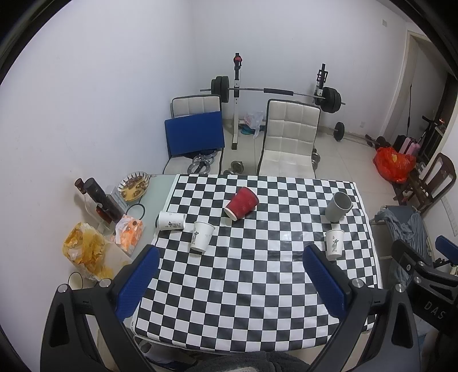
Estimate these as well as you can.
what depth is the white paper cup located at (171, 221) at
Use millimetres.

590 mm

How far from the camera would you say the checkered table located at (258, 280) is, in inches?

20.0 in

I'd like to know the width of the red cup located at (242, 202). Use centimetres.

8.3 cm

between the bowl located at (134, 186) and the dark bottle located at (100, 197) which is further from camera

the bowl

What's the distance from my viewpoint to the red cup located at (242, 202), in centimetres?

61.8 cm

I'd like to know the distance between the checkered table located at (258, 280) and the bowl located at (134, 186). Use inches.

26.4 in

